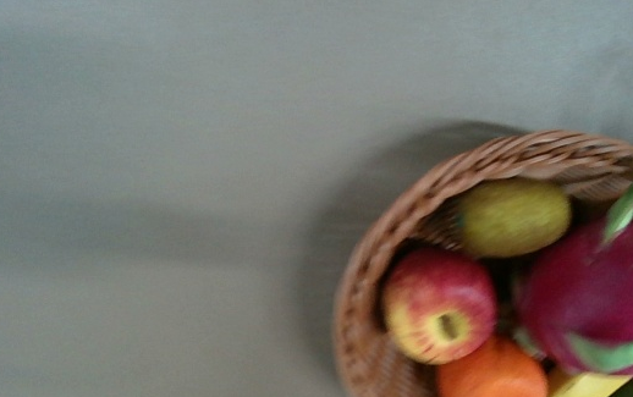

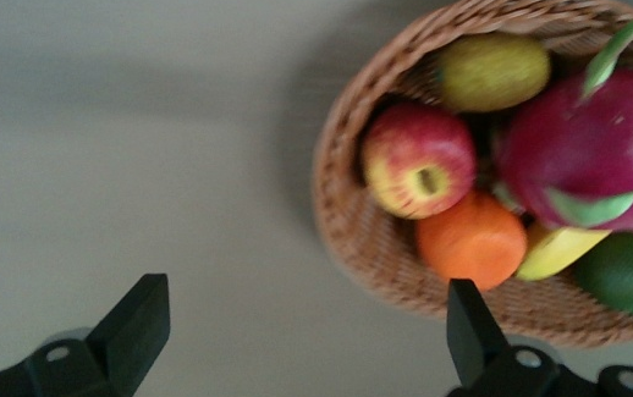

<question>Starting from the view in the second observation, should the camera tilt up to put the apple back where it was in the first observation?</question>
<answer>yes</answer>
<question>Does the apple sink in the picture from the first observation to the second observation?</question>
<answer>no</answer>
